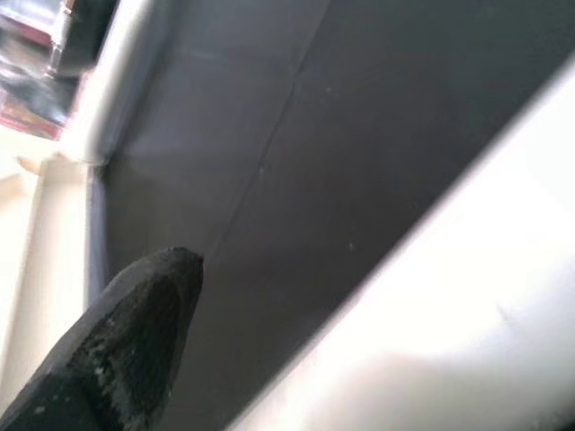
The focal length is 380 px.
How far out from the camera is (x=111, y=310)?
2.71 inches

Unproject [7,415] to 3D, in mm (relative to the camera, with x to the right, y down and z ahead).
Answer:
(-42, 30, 57)

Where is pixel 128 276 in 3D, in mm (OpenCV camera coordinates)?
(-33, 13, 78)

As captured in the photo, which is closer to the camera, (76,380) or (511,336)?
(76,380)

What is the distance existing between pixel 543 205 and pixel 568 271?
2.1cm

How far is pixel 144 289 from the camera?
0.241 feet

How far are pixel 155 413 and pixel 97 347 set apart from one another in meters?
0.021

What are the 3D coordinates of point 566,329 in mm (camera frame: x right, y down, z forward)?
(87, 36, 118)

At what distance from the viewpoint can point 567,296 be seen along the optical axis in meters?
0.116

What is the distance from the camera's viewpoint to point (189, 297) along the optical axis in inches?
3.47

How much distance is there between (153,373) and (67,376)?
1.7cm

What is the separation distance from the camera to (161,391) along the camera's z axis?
76mm

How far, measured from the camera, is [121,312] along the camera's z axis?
68 mm

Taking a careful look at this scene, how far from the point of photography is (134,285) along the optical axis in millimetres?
74

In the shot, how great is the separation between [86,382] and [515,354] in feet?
0.380

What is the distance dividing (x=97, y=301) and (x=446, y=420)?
10.8cm

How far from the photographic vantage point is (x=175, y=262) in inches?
3.42

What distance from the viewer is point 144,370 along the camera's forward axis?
0.227 ft
